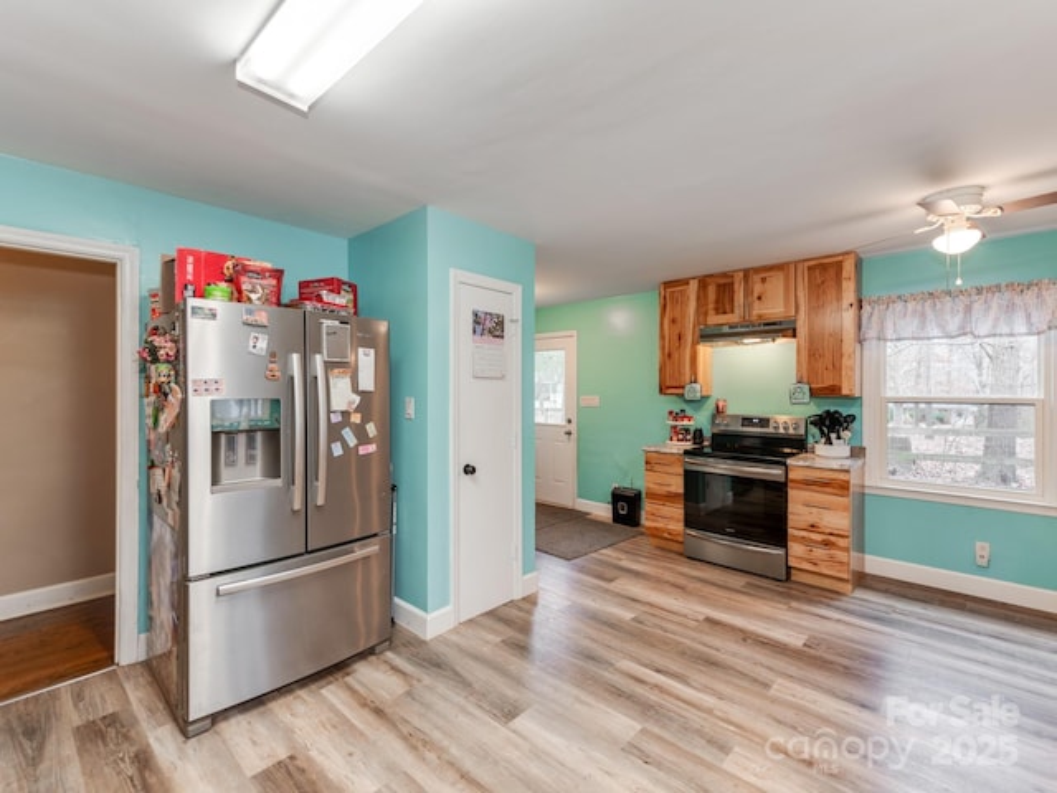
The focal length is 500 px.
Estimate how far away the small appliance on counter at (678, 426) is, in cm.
483.2
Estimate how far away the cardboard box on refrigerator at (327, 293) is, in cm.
266.0
